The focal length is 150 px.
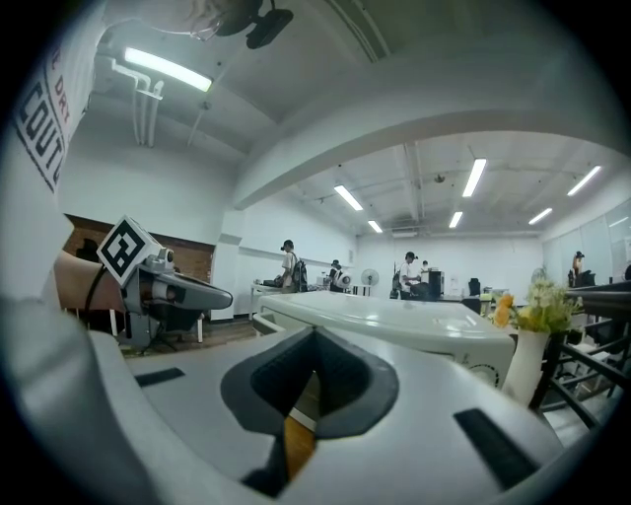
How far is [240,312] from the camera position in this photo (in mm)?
2815

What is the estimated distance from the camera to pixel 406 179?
293.5 cm

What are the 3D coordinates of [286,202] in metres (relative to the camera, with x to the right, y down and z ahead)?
(-0.819, -1.327, 3.751)

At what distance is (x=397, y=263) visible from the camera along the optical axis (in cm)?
520.2

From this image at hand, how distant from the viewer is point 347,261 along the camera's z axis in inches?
231.10

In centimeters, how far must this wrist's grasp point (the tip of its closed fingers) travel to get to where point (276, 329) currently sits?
12.6

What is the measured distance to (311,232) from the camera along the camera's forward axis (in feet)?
14.475

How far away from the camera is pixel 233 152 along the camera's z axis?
235.4 cm

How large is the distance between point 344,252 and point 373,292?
2003 millimetres

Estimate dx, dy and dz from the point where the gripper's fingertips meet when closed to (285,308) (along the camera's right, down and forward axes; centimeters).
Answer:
(-5.2, 4.9, 15.4)

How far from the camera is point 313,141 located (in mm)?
1315

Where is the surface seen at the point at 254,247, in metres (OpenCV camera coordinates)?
(-1.377, -0.130, 3.115)

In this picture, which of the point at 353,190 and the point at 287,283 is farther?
the point at 353,190

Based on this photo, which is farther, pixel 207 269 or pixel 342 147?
pixel 207 269

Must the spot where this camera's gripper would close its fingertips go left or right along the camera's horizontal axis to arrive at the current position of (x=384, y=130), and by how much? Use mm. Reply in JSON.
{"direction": "right", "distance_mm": 507}

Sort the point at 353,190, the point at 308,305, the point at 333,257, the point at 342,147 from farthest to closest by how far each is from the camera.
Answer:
the point at 333,257 → the point at 353,190 → the point at 342,147 → the point at 308,305

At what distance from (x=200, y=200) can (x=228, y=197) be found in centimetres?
53.8

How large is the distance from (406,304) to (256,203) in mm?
3465

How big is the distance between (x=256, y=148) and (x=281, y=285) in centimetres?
254.5

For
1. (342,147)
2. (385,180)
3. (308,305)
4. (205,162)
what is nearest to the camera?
(308,305)

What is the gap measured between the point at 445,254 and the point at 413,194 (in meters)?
2.546

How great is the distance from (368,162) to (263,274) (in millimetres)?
3393

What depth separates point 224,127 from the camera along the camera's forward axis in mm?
1881

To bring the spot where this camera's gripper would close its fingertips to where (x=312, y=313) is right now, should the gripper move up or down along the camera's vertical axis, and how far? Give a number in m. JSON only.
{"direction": "down", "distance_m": 0.042}

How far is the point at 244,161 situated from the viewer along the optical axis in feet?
8.244

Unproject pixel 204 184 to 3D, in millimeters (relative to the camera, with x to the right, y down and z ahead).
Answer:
(-2115, -1277, 2243)
